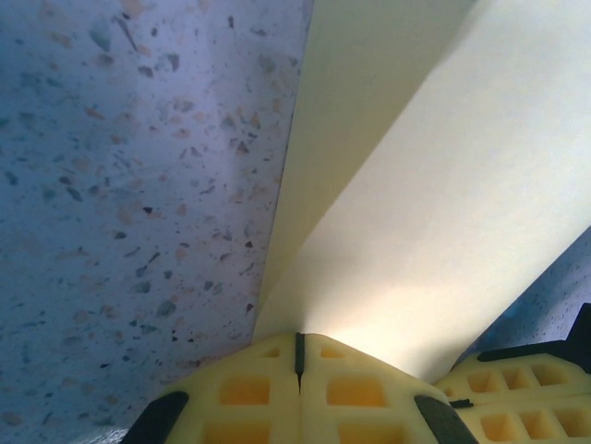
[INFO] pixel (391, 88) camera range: 75 mm
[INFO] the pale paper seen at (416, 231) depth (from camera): 96 mm
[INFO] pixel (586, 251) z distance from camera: 205 mm
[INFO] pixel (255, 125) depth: 69 mm
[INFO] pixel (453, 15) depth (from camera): 74 mm
